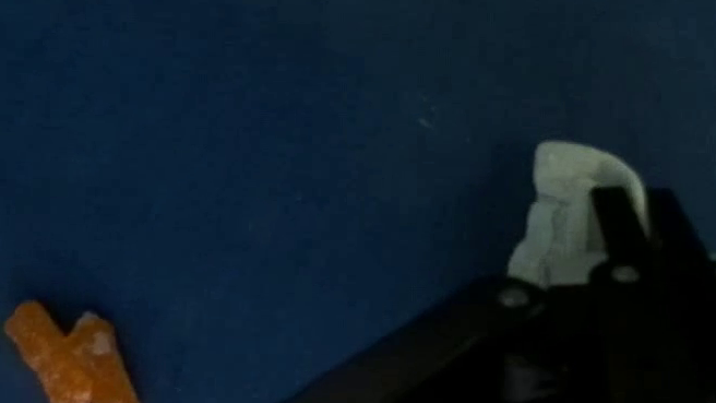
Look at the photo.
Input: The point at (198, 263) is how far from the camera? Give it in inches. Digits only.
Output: 8.7
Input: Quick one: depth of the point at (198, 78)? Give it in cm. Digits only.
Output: 21.0
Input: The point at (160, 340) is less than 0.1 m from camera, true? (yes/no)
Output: no
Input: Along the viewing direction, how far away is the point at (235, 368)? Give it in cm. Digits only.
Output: 22.5
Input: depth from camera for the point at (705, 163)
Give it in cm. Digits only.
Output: 19.0
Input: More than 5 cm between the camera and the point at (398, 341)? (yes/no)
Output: yes
